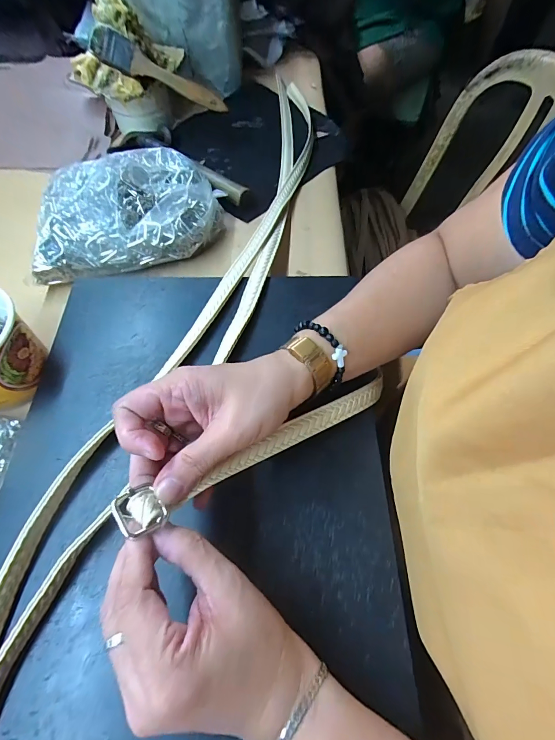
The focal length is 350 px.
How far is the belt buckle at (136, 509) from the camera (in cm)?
19.9
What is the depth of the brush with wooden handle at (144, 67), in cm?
47.4
